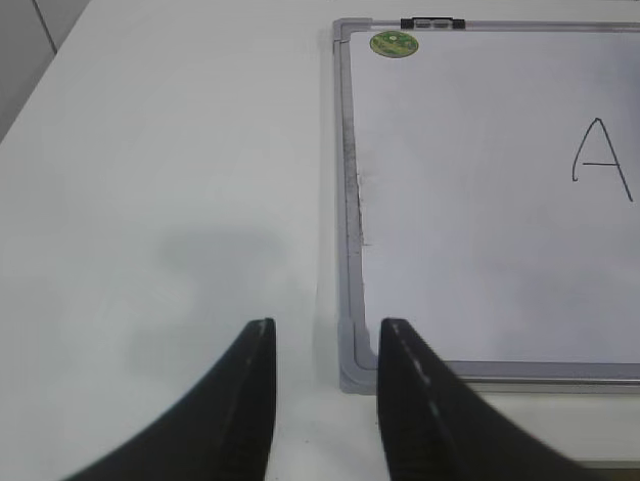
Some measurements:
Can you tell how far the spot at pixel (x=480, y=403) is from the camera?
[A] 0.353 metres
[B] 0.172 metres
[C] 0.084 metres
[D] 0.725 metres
[C]
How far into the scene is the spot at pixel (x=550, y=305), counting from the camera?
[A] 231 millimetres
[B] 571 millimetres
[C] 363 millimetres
[C]
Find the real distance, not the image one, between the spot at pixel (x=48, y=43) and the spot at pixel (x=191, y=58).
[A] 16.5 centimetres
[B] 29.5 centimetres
[A]
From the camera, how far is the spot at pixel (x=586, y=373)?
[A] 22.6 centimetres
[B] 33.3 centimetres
[B]
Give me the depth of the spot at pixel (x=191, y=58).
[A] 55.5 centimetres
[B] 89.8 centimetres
[A]
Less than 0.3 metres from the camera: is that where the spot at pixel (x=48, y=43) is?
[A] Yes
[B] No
[B]
